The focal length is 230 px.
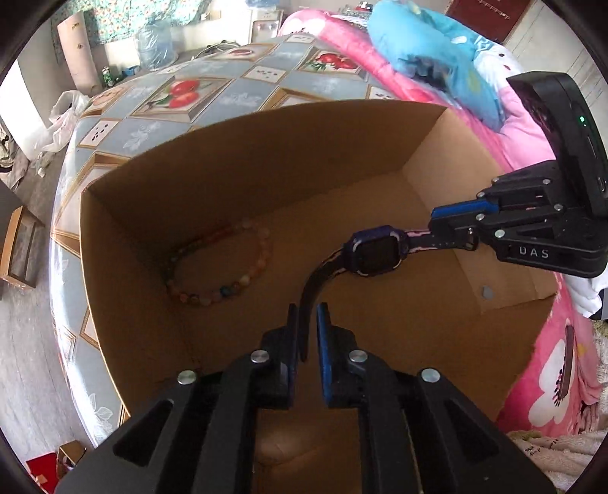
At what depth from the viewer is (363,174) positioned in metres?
0.235

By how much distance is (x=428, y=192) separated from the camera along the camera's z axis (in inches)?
9.50

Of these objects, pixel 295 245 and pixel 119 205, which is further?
pixel 295 245

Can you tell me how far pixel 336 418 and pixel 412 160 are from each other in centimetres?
28.1

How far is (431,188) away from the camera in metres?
0.234

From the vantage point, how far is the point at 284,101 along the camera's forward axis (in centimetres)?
28.1

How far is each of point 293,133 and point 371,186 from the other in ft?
0.435

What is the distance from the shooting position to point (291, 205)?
21.9 cm

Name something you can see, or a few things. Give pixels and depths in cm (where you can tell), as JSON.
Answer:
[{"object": "open cardboard box", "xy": [266, 114], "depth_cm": 11.8}, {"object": "blue pillow", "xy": [437, 56]}, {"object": "dark blue smartwatch", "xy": [377, 250]}, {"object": "fruit-pattern cloth", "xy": [182, 91], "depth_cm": 26.4}]

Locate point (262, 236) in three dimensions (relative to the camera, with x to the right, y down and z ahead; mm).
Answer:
(-36, -17, 201)

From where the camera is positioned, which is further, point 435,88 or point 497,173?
point 435,88

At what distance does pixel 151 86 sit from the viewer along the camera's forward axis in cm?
26.3

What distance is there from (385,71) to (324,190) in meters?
0.369

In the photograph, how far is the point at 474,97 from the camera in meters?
0.302

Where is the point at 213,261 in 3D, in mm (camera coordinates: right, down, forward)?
(-77, 5, 188)

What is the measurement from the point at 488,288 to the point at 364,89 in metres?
0.361

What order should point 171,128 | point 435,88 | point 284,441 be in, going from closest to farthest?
point 284,441 → point 171,128 → point 435,88

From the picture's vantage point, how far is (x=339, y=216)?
0.738 ft
